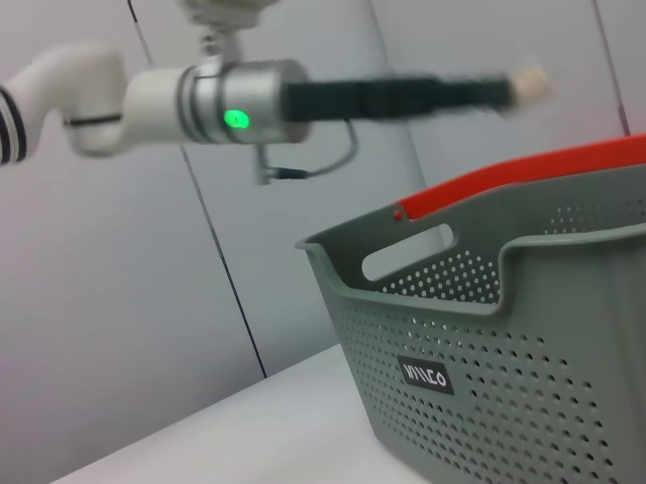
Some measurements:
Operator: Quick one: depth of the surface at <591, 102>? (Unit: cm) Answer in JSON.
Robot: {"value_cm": 58.3}
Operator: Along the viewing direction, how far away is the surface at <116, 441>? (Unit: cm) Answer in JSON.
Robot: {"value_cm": 86.0}
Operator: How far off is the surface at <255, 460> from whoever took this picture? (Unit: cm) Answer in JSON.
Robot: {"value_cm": 57.5}
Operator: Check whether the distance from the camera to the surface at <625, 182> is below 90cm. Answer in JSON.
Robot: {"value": true}
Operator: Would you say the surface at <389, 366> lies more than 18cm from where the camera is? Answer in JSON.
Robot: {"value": true}
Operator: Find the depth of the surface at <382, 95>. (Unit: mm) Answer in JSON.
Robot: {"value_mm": 430}
